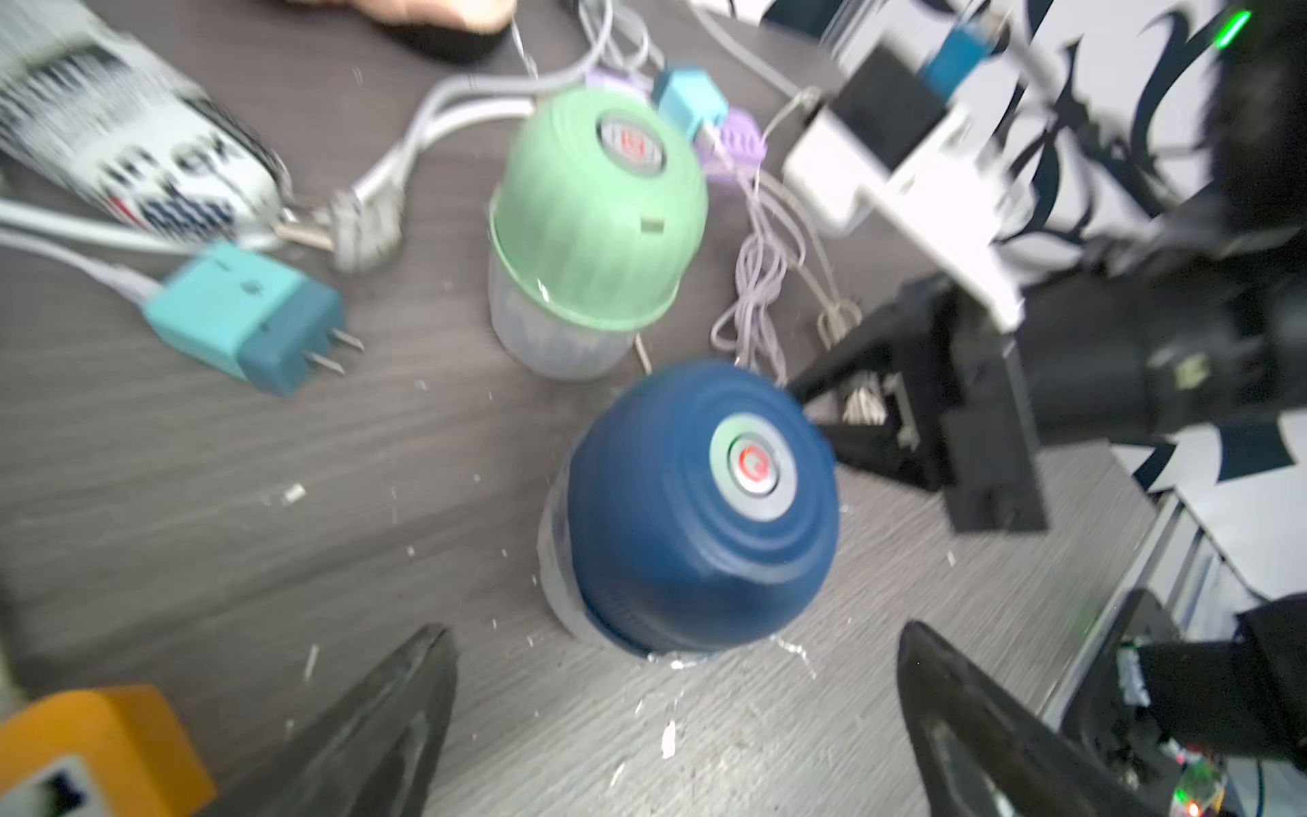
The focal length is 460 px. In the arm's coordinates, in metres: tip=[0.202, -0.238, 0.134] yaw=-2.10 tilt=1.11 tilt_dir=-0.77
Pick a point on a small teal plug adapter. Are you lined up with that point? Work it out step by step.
Small teal plug adapter: pixel (242, 313)
Where the gripper would land if lowered straight down: (539, 683)
Gap right in the image ≈ -0.133 m
Gap up in the image ≈ 0.105 m
Image right, in the arm's axes = (cos(yaw), sin(yaw)) = (cos(-2.10), sin(-2.10)) = (-0.505, -0.863)
Image up, in the arm's axes = (-sin(yaw), cos(yaw)) = (0.863, -0.505)
Move = gap right × image right + gap up × image up = -0.133 × (-0.505, -0.863) + 0.105 × (0.863, -0.505) = (0.158, 0.062) m
Target = tip + move = (0.202, -0.238) + (0.158, 0.062) = (0.360, -0.176) m
Length of the move = √(0.158² + 0.062²) = 0.170 m
Lined up (within 0.02 m)? 0.170 ≥ 0.02, so no
